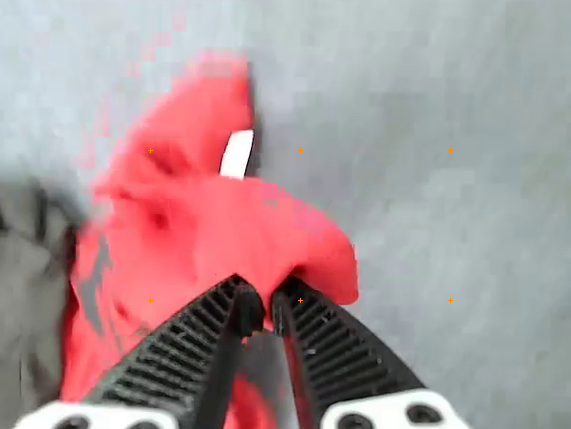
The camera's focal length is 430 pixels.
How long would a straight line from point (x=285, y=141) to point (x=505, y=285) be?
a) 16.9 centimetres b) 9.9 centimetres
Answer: a
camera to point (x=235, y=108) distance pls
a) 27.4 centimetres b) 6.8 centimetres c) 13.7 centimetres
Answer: a
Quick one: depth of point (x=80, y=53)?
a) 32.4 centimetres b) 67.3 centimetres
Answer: a
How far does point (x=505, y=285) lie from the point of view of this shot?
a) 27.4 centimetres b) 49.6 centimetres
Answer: a
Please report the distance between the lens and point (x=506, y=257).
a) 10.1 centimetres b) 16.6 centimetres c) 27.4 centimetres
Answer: c
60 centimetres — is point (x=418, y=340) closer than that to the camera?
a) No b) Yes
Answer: b
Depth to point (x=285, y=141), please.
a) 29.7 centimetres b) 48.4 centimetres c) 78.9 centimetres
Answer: a
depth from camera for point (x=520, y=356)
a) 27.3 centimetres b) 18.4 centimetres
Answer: a
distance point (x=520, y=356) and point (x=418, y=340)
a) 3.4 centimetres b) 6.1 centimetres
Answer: b
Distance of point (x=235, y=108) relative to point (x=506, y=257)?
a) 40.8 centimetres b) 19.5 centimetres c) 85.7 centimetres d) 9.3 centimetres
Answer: b
